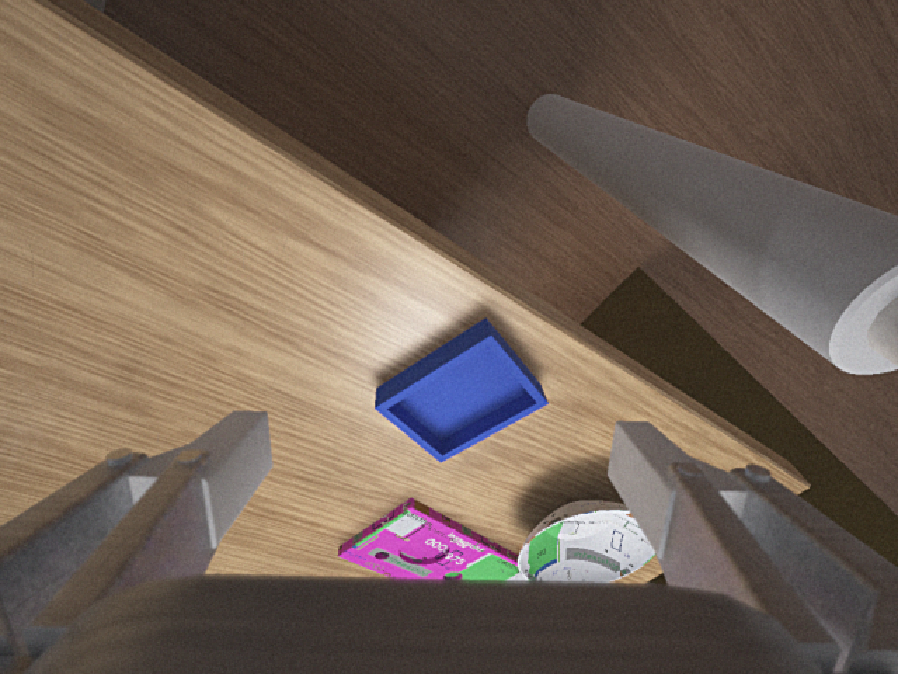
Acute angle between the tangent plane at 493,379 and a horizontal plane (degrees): 0
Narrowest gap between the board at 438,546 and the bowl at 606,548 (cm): 2.5
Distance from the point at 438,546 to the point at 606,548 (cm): 15.1
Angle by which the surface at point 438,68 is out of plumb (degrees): 90
